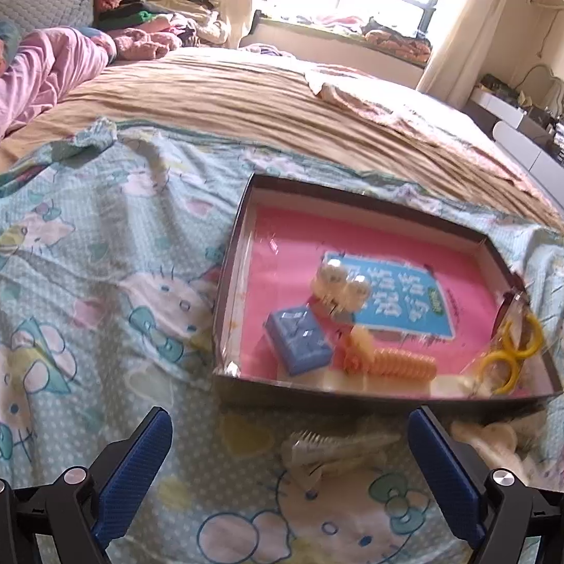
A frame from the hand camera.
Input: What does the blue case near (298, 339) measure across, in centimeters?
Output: 3.3 centimeters
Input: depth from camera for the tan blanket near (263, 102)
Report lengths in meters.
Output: 0.562 meters
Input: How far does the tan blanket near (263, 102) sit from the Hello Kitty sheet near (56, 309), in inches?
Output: 24.1 inches
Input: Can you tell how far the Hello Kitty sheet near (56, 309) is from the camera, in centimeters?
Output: 19.9 centimeters
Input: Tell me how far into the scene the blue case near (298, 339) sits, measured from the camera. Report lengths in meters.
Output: 0.197 meters
